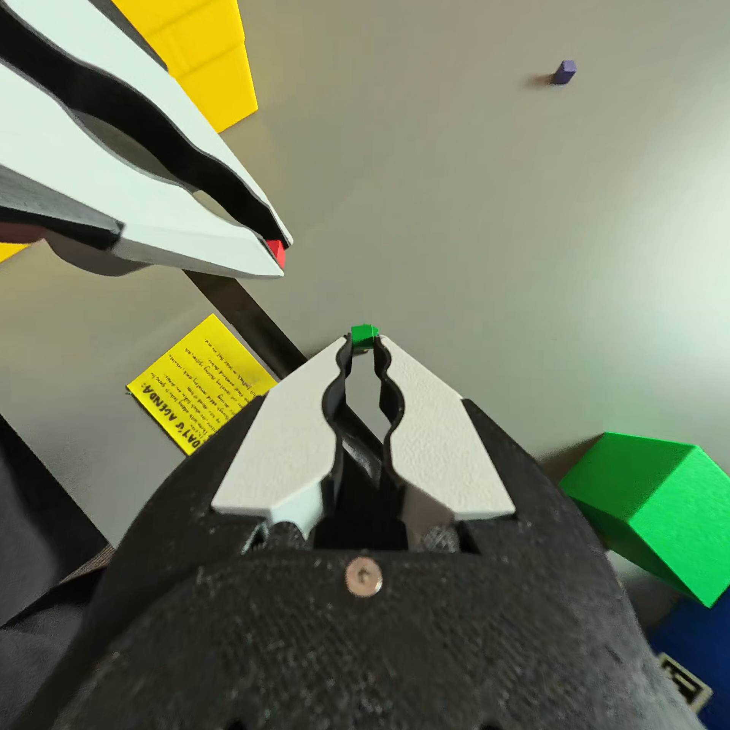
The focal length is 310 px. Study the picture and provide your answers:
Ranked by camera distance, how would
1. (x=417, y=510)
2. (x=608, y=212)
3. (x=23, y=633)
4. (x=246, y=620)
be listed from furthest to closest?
1. (x=608, y=212)
2. (x=23, y=633)
3. (x=417, y=510)
4. (x=246, y=620)

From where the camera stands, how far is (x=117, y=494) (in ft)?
0.686

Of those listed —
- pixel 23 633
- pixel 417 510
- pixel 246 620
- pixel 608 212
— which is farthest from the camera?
pixel 608 212

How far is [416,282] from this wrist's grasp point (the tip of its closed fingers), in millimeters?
104

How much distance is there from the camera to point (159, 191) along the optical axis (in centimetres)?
9.2

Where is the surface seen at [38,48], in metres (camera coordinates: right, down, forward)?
(-0.082, -0.079, 0.077)

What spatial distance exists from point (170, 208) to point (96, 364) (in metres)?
0.185

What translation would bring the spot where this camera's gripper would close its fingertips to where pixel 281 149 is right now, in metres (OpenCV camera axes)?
(-0.065, -0.154, 0.086)

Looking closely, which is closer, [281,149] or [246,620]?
[246,620]

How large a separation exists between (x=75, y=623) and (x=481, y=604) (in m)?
0.281

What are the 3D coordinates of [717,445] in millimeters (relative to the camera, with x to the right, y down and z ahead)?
(270, 62, 235)

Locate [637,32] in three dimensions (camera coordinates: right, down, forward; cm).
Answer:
(23.5, -28.7, 26.5)

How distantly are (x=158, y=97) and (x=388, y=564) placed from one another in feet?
0.470

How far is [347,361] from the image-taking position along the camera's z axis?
0.124m

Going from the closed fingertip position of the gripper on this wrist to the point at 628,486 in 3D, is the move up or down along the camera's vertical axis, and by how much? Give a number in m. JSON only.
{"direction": "down", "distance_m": 0.087}

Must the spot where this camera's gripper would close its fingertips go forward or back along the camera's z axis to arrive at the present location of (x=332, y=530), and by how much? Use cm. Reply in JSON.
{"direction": "forward", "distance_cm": 6.2}

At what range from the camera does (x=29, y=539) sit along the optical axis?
19.3cm

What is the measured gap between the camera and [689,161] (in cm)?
25.6

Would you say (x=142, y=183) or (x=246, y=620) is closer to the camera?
(x=246, y=620)

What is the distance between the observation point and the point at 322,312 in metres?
0.229

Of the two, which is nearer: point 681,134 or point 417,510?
point 417,510

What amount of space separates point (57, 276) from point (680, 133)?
0.506 metres

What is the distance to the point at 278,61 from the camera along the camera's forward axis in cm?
24.5

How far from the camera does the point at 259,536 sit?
6.1cm

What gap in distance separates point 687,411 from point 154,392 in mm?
398

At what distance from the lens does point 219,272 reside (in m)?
0.117

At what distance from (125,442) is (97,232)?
186mm
